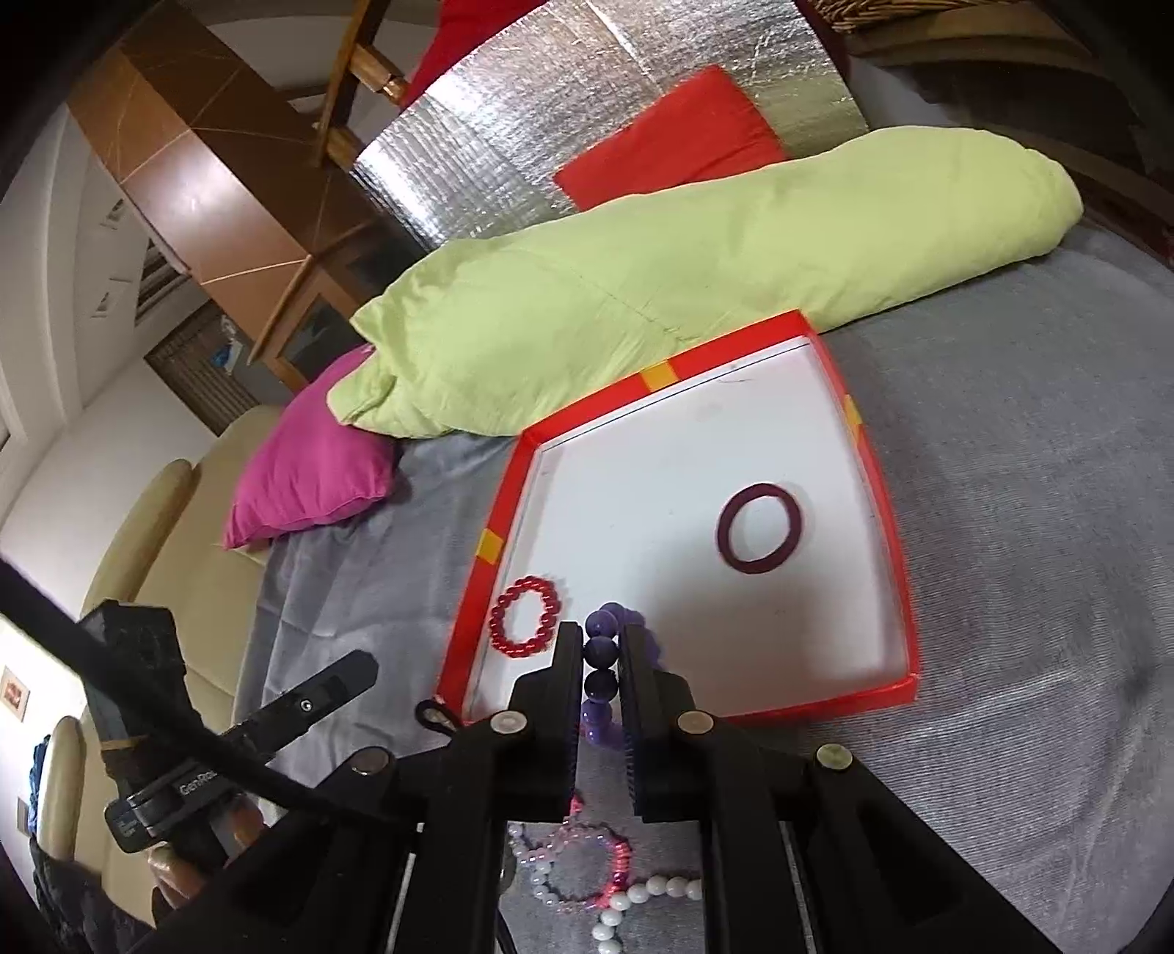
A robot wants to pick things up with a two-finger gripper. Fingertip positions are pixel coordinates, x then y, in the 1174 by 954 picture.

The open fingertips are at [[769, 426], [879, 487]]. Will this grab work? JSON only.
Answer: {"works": false, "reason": "too_narrow"}

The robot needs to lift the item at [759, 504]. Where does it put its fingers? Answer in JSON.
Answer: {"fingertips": [[732, 490], [885, 470]]}

